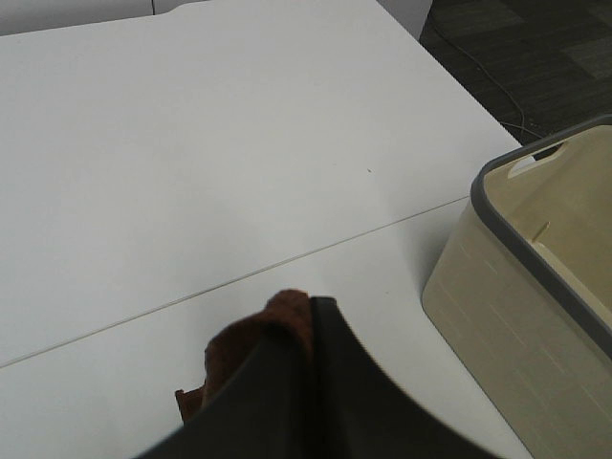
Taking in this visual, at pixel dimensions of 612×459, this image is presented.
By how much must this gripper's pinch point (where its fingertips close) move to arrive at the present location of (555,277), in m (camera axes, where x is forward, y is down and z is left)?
(0.251, 0.022, -0.196)

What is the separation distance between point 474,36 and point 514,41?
8.56 inches

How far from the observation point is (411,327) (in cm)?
56.2

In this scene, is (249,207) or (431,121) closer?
(249,207)

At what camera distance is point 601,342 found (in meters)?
0.353

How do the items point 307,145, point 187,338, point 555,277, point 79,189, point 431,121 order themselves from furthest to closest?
point 431,121 → point 307,145 → point 79,189 → point 187,338 → point 555,277

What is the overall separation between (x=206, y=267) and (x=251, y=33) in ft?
1.707

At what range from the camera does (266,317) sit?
4.11 inches

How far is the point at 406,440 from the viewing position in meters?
0.063

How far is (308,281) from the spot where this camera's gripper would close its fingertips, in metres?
0.466

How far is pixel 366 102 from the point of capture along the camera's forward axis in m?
0.819

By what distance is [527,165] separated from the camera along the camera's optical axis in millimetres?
529

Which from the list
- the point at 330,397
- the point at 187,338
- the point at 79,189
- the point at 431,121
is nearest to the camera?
the point at 330,397

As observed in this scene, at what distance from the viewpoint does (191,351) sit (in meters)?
0.512

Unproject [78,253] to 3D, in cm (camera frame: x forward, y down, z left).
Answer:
(56.8, 5.4, 26.9)

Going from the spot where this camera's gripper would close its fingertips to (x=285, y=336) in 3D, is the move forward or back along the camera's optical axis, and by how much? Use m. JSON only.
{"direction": "back", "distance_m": 0.025}

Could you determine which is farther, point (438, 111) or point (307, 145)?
point (438, 111)

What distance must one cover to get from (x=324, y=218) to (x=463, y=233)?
224 millimetres

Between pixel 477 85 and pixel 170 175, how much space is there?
1.916 metres

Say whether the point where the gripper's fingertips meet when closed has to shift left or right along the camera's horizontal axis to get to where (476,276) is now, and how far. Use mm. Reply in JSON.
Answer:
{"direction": "right", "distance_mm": 169}

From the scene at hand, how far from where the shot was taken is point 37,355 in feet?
1.613

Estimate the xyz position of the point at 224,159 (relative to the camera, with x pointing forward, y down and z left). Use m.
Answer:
(0.694, -0.072, 0.118)

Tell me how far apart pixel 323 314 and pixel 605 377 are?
35.7cm

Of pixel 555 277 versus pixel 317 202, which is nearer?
pixel 555 277

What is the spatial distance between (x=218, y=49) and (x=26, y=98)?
324 millimetres

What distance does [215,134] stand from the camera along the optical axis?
28.50 inches

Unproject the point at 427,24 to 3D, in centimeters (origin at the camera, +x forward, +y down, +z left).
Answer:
(250.8, -97.2, -65.3)
